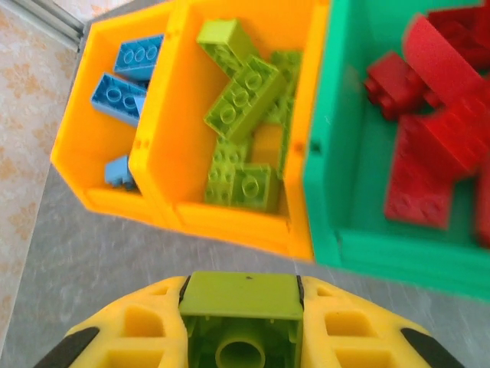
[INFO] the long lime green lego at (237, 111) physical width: 1.4 inches.
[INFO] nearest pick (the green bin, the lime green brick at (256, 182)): The green bin.
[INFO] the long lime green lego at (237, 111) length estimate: 2.5 inches.
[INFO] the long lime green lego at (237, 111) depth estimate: 9.0 inches.
